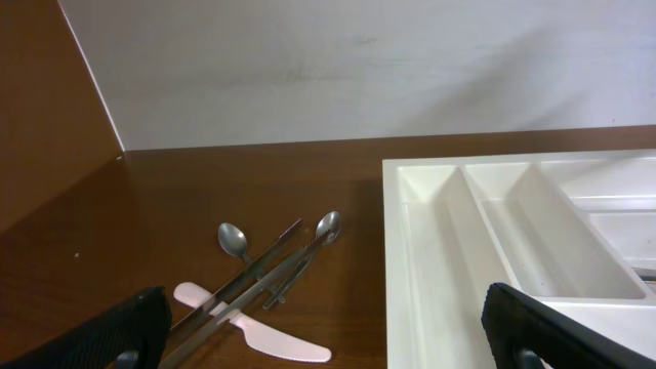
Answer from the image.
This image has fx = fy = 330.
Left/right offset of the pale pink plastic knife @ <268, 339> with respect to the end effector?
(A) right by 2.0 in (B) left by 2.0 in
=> B
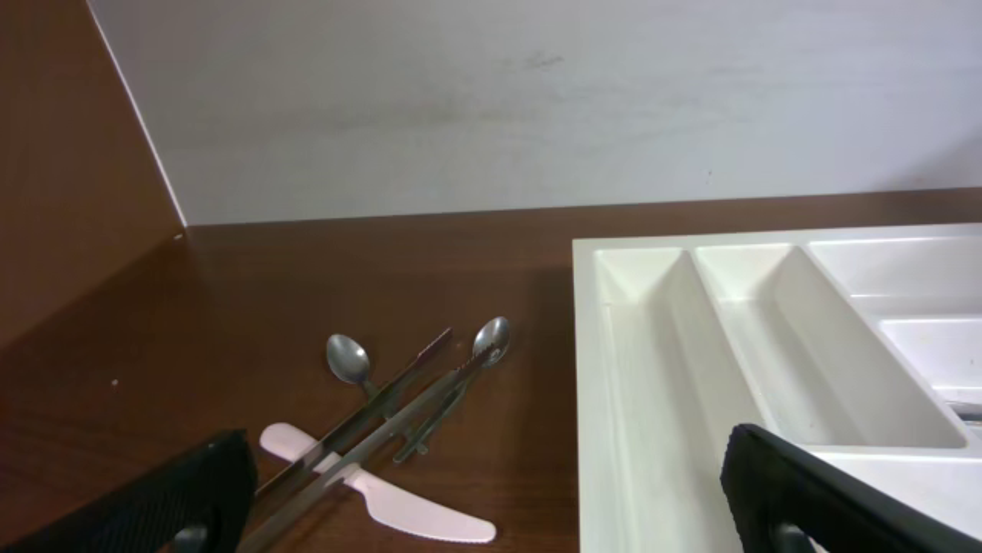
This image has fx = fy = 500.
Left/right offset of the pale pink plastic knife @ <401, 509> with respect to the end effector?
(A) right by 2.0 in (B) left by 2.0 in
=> B
